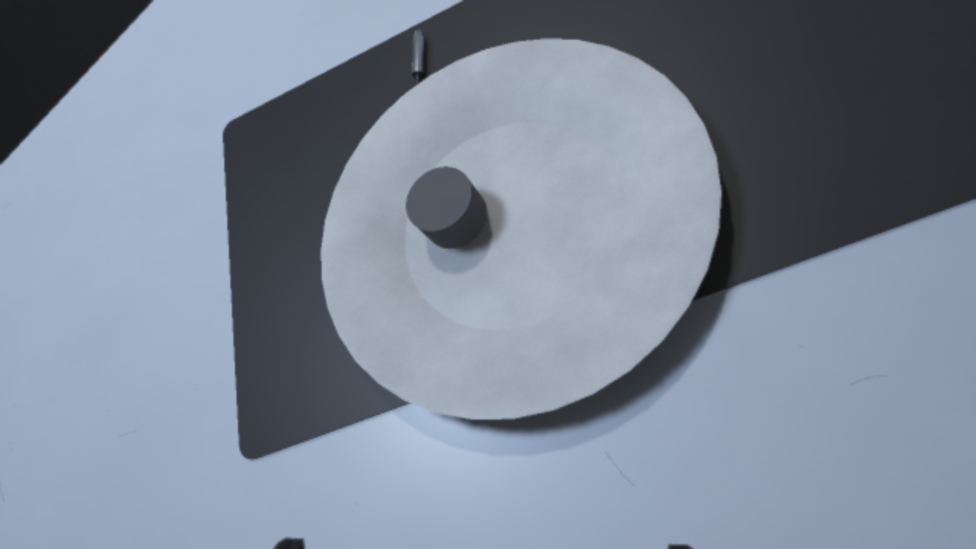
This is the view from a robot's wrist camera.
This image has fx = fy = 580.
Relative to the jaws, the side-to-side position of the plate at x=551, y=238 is thirty-one millimetres to the right.
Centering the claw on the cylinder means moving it twenty-two millimetres to the left and five millimetres up.
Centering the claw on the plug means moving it forty-seven millimetres to the left and seventy-two millimetres up.
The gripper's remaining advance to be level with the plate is two hundred one millimetres.
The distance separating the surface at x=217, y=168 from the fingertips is three hundred eighty-eight millimetres.
